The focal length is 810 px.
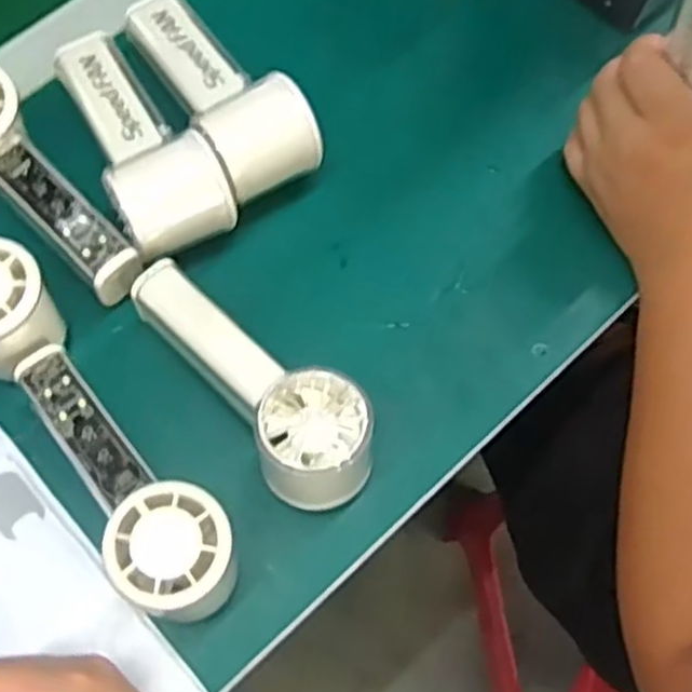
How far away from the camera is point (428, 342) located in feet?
1.53

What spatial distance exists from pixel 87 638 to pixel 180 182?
0.24 meters

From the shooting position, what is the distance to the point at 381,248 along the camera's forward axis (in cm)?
48.5

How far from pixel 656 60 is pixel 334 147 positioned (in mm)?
179

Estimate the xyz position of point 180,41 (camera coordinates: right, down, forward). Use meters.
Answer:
(-0.099, -0.180, 0.492)

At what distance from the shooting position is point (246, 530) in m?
0.42

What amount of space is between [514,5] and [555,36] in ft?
0.12

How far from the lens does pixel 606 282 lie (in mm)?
484

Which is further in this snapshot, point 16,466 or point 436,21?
point 436,21

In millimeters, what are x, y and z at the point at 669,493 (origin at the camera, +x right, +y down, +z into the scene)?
(167, 77, 427)

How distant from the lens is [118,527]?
0.35 metres

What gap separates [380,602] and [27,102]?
80.8 cm

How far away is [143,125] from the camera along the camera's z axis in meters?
0.46

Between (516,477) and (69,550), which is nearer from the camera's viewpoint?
(69,550)

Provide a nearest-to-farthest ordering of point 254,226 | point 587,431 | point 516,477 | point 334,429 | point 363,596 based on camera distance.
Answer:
point 334,429 → point 254,226 → point 587,431 → point 516,477 → point 363,596

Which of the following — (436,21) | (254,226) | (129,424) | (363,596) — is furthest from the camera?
(363,596)

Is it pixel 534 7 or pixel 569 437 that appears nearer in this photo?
pixel 534 7

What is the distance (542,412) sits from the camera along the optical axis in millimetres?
638

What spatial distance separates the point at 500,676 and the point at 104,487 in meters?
0.74

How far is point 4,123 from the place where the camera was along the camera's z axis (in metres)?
0.44

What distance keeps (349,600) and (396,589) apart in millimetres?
69

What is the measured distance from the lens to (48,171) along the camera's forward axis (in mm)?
443

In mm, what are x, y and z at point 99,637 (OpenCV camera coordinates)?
(-123, 146, 385)
